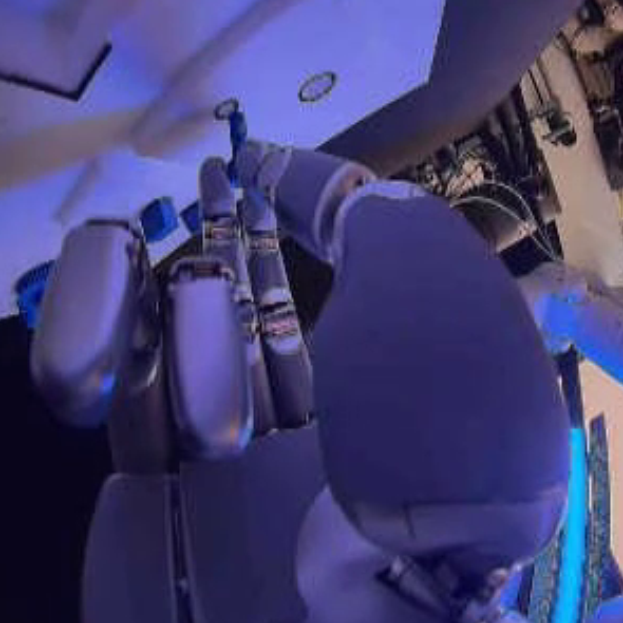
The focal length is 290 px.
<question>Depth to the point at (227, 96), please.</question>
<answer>4.2 inches.</answer>
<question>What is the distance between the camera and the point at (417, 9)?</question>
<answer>4.1 inches.</answer>
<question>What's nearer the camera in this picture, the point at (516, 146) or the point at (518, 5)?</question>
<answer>The point at (518, 5).</answer>
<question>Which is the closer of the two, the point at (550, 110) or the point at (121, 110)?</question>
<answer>The point at (121, 110).</answer>
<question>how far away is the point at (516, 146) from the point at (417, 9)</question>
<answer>20.6 inches.</answer>
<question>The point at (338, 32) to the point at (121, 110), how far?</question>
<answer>3.9 inches.</answer>
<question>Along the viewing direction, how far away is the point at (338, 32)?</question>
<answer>4.0 inches.</answer>
